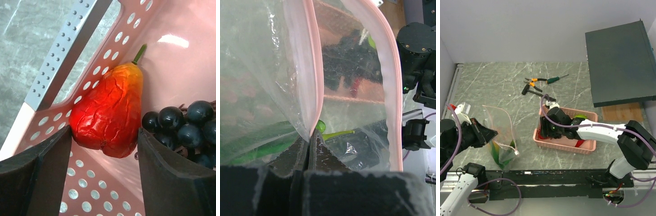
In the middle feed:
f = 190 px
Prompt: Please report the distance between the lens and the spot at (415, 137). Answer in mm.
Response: 551 mm.

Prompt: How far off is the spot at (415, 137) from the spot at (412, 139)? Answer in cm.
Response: 0.9 cm.

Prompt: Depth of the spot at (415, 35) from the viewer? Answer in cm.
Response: 28.5 cm.

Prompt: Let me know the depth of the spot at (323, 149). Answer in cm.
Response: 10.0 cm.

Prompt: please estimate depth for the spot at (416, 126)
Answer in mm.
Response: 563 mm.

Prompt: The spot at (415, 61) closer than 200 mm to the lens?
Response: Nope.

